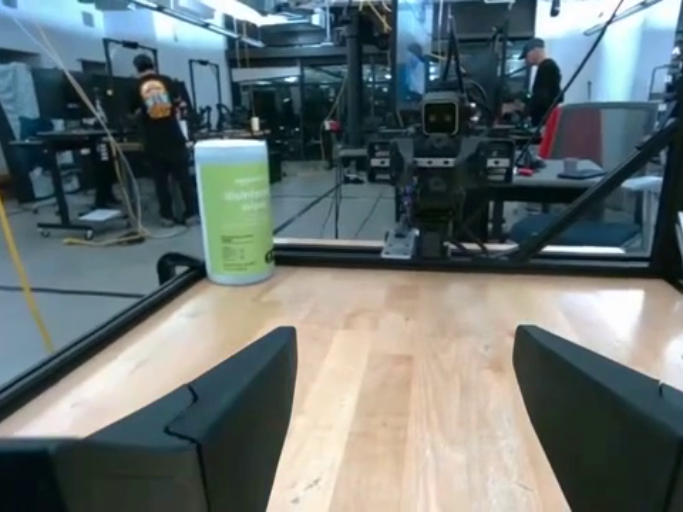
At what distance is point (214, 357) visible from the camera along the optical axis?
0.504 metres

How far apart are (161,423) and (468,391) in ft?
1.326

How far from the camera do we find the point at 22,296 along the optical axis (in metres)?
2.951

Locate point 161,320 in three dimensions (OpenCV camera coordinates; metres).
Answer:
(-0.230, 0.083, 0.596)

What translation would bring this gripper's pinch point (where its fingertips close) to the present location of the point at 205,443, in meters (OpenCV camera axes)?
(-0.032, 0.004, -0.049)

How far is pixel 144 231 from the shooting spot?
4.189 metres

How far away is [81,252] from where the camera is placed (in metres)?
3.805

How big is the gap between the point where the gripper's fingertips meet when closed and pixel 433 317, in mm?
489

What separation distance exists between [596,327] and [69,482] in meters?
0.607

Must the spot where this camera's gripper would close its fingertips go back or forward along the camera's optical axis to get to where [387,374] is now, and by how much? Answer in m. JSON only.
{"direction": "forward", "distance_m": 0.349}

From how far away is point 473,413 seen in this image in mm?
395

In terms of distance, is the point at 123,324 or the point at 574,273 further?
the point at 574,273

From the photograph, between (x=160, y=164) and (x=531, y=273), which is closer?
(x=531, y=273)

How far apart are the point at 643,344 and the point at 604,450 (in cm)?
52.2

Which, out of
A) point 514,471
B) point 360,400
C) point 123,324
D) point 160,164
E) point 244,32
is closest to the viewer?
point 514,471

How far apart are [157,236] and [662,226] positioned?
4.145 m

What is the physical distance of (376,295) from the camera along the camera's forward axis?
664 mm

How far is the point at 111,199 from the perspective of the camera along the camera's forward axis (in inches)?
180.73

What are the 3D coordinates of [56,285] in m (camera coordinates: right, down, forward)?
(-1.898, 0.195, 3.122)

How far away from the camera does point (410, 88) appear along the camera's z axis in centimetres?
125.5

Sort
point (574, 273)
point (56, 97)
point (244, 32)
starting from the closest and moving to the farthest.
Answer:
1. point (574, 273)
2. point (56, 97)
3. point (244, 32)

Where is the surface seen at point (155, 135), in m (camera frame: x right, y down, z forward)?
(-1.722, -1.117, 4.349)

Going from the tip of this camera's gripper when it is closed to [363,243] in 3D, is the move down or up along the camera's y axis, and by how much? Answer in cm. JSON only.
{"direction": "up", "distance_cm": 4.2}

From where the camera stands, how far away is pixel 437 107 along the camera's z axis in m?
0.572

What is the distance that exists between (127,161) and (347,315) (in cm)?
441.5

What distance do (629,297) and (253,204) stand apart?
55.2 cm

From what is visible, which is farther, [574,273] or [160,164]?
[160,164]
